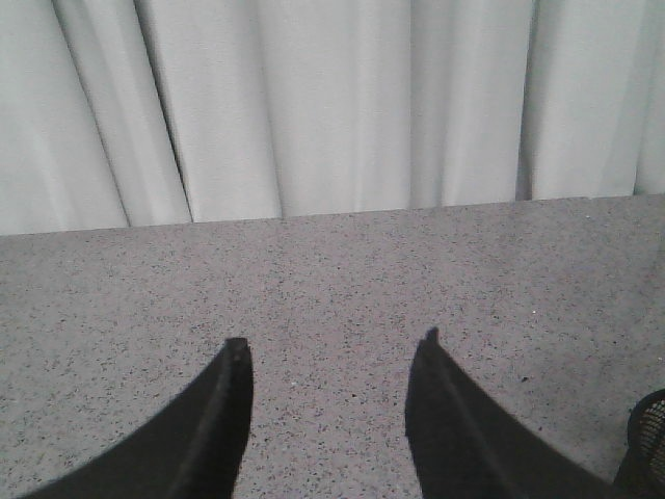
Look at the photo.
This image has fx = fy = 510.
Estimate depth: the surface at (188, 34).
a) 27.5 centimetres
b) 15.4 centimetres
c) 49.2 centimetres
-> c) 49.2 centimetres
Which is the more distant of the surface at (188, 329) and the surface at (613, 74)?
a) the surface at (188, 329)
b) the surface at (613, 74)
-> b) the surface at (613, 74)
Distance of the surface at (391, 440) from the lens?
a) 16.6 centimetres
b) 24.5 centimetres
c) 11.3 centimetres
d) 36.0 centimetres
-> d) 36.0 centimetres
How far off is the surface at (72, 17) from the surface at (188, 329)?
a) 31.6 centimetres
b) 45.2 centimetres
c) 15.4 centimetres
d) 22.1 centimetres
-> a) 31.6 centimetres
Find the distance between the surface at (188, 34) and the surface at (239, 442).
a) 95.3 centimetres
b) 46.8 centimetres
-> b) 46.8 centimetres
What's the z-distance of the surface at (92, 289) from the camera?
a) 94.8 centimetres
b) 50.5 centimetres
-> b) 50.5 centimetres
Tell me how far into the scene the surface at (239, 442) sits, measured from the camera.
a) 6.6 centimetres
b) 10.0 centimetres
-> b) 10.0 centimetres
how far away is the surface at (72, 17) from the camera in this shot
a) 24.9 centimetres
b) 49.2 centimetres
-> b) 49.2 centimetres
